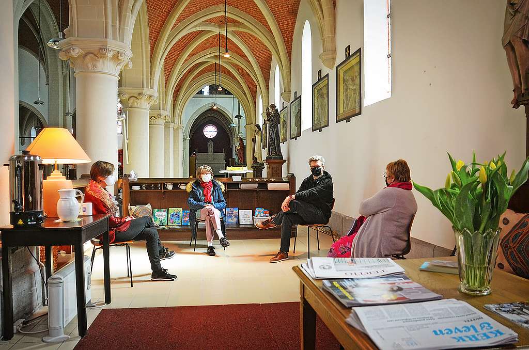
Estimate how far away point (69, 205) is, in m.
3.459
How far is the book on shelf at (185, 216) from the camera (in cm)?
774.6
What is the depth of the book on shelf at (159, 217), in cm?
770.7
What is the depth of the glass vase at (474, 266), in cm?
164.2
